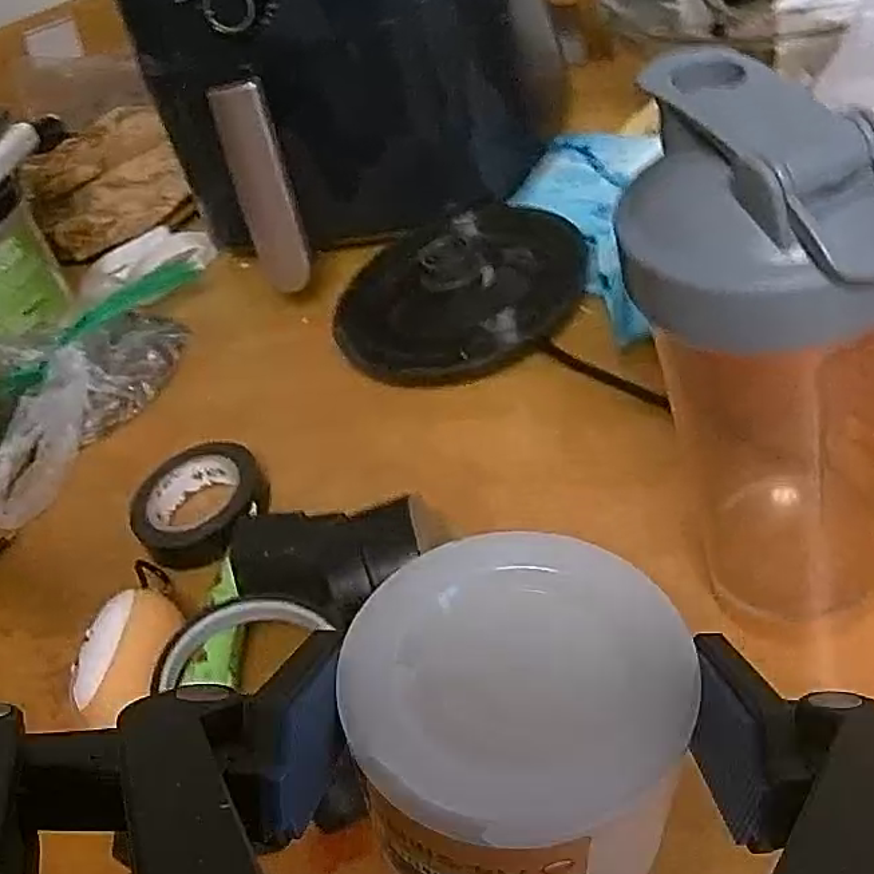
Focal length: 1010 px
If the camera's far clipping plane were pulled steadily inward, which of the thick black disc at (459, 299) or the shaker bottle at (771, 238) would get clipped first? the thick black disc
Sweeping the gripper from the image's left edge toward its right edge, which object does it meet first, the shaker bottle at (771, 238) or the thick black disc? the thick black disc
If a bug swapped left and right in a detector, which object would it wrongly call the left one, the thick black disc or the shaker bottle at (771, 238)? the shaker bottle
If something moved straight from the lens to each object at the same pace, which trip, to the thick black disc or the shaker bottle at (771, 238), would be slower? the thick black disc
